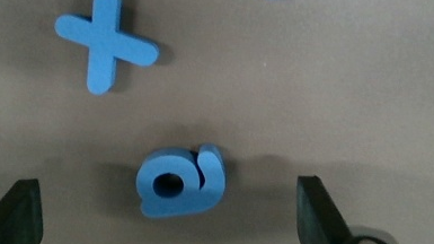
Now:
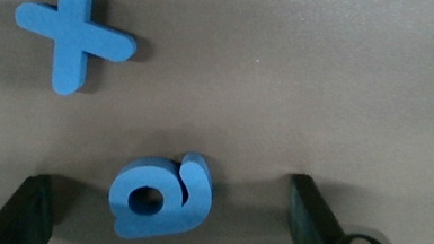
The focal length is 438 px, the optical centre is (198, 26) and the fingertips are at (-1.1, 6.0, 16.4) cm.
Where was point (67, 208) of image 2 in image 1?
[98, 188]
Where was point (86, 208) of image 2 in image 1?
[116, 190]
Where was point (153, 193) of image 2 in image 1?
[174, 178]
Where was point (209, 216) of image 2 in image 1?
[223, 197]
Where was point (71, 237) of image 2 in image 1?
[103, 214]
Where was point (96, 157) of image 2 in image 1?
[124, 146]
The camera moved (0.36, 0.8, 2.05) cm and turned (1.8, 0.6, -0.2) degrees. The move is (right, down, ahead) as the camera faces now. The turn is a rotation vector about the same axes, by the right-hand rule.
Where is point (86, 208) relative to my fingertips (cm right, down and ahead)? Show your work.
Same point in image 1: (116, 190)
Lens distortion: small
Without the rotation = (116, 190) rotated by (-1.8, -0.6, 0.2) degrees = (110, 206)
Shift in x = 110 - 86 = 24 px
Pixels from centre = 110 - 198 = -88 px
Depth = (focal length · move right - pixels from centre · move ahead) / shift = (438 · 0.36 - (-88) · 2.05) / 24 = (157.68 - (-180.4)) / 24 = 338.08 / 24 = 14.1 cm
Right of the camera = (x - centre x) · depth / focal length = (86 - 198) · 14.1 / 438 = -3.6 cm
Down from the camera = (y - centre y) · depth / focal length = (208 - 26) · 14.1 / 438 = 5.9 cm
From the fingertips = (right, down, depth) - fingertips = (-3.6, 5.9, 14.1) - (-1.1, 6.0, 16.4) = (-2.5, -0.1, -2.3) cm
Between the fingers? maybe
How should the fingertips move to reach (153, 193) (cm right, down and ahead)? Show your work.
Same point in image 1: (174, 178)
Lens distortion: small
Without the rotation = (174, 178) rotated by (-1.8, -0.6, 0.2) degrees = (169, 194)
Shift in x = 169 - 153 = 16 px
Pixels from centre = 169 - 198 = -29 px
Depth = (focal length · move right - pixels from centre · move ahead) / shift = (438 · 0.36 - (-29) · 2.05) / 16 = (157.68 - (-59.45)) / 16 = 217.13 / 16 = 13.6 cm
Right of the camera = (x - centre x) · depth / focal length = (153 - 198) · 13.6 / 438 = -1.4 cm
Down from the camera = (y - centre y) · depth / focal length = (193 - 26) · 13.6 / 438 = 5.2 cm
From the fingertips = (right, down, depth) - fingertips = (-1.4, 5.2, 13.6) - (-1.1, 6.0, 16.4) = (-0.3, -0.8, -2.8) cm
Between the fingers? maybe
